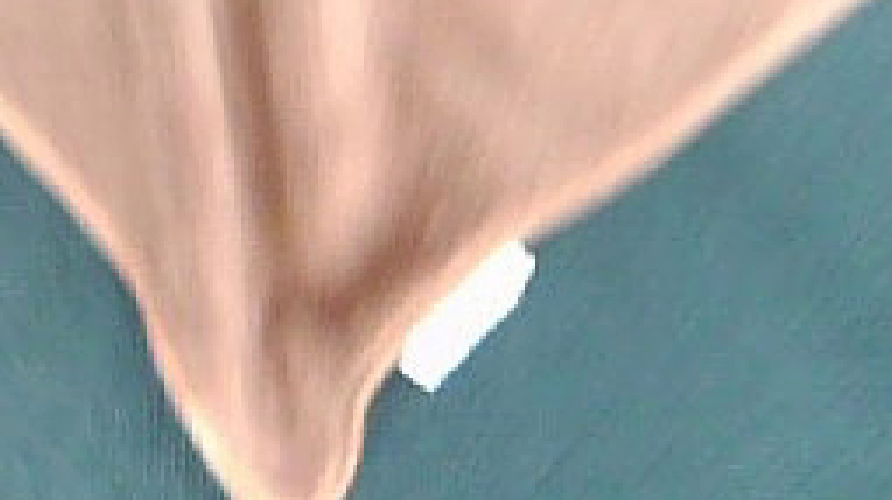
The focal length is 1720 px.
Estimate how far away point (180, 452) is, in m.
0.361
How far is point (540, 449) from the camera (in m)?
0.361
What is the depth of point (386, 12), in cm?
35.0
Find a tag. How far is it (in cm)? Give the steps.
Position in the image: (435, 347)
Edge pixels: (407, 376), (526, 252)
Size in the image = sqrt((526 - 407)^2 + (376 - 252)^2) = 172 px
True size ≈ 3.5 cm
Depth = focal length * true size / size in the image = 1720 * 3.5 / 172 = 35.0 cm
